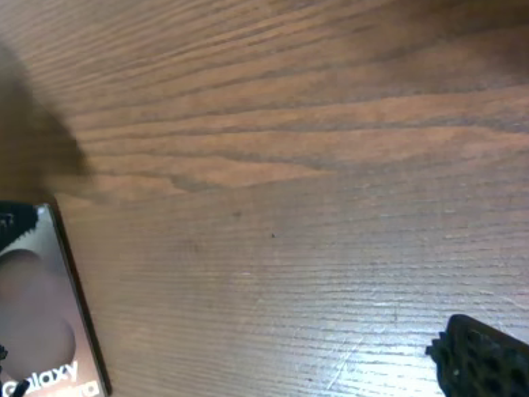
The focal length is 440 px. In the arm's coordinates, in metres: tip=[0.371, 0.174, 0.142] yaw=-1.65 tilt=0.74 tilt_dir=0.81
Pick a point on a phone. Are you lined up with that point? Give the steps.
Phone: at (23, 292)
Going straight down, the gripper lands at: (378, 284)
Offset right in the image: about -0.265 m
Offset up in the image: about -0.031 m
Image right, in the arm's axes = (cos(yaw), sin(yaw)) = (cos(-1.65), sin(-1.65)) = (-0.079, -0.997)
Image up, in the arm's axes = (-sin(yaw), cos(yaw)) = (0.997, -0.079)
Move = offset right * image right + offset up * image up = -0.265 * (-0.079, -0.997) + (-0.031) * (0.997, -0.079) = (-0.010, 0.267) m
New position = tip + move = (0.371, 0.174) + (-0.010, 0.267) = (0.361, 0.441) m
Distance to move = sqrt((-0.010)^2 + 0.267^2) = 0.267 m
Lined up (within 0.02 m)? 0.267 >= 0.02, so no
